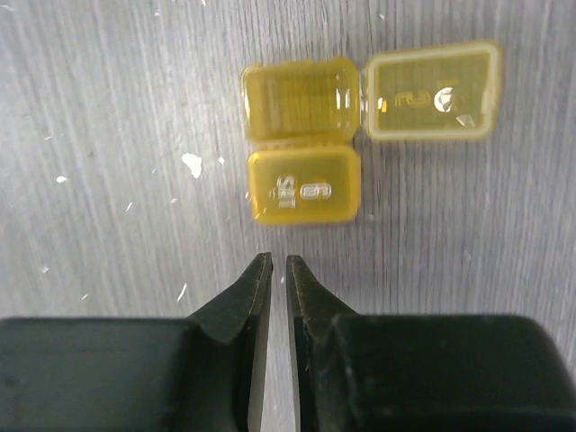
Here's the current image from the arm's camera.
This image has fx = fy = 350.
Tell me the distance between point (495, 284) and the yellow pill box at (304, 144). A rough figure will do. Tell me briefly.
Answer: roughly 114 millimetres
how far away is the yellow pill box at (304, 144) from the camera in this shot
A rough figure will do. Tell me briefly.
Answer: Somewhere near 129 millimetres.
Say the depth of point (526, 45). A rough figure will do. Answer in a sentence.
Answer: It's roughly 133 millimetres from the lens.
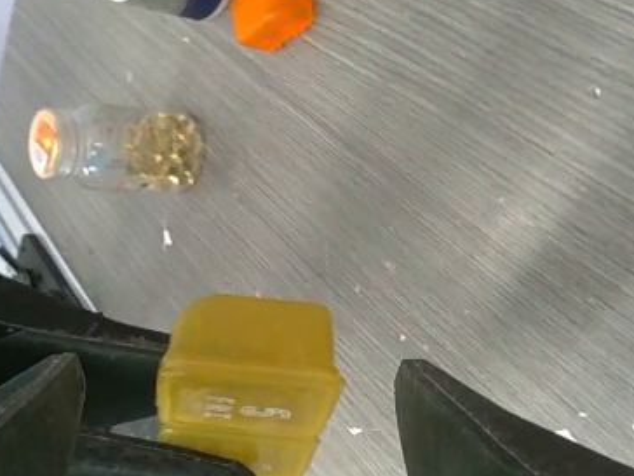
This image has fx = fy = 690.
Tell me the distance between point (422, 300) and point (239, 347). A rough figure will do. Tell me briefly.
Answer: roughly 175 millimetres
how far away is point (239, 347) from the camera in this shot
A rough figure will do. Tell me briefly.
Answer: Somewhere near 152 millimetres.
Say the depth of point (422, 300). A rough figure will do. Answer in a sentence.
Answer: It's roughly 315 millimetres from the lens.
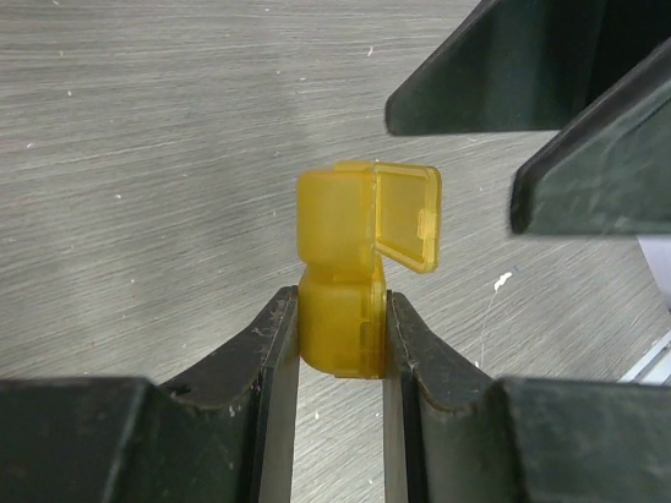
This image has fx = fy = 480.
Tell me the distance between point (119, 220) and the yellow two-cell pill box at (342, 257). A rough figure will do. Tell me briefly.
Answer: roughly 213 millimetres
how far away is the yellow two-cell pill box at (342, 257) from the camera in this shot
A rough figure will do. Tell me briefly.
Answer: Somewhere near 122 millimetres.
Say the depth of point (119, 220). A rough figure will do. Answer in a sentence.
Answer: It's roughly 289 millimetres from the lens.
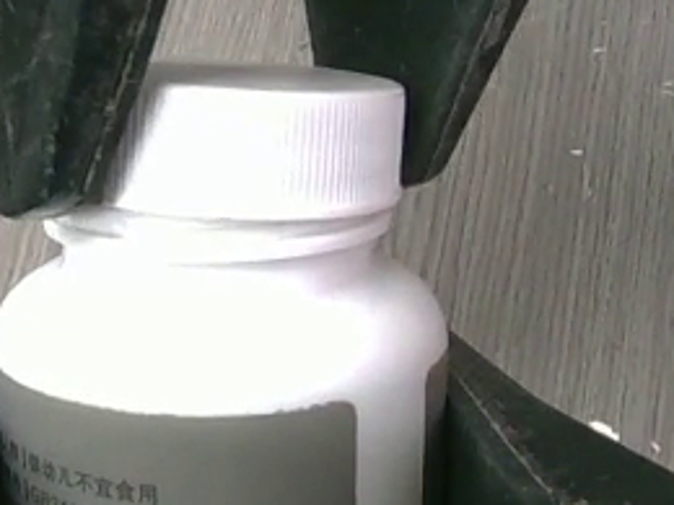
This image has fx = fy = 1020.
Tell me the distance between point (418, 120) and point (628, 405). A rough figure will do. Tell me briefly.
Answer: roughly 188 millimetres
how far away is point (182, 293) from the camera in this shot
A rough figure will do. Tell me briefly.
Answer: Somewhere near 94 millimetres.
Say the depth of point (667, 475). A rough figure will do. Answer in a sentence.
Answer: It's roughly 92 millimetres from the lens.
